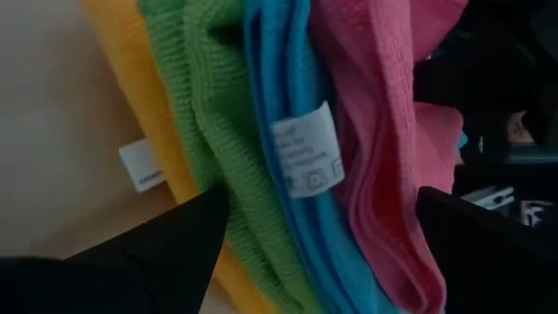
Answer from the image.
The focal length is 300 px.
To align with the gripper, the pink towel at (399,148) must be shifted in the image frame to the left.
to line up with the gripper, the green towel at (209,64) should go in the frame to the right.
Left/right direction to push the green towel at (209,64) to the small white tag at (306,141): right.
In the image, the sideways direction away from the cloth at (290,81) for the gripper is right.
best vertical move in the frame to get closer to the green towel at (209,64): up
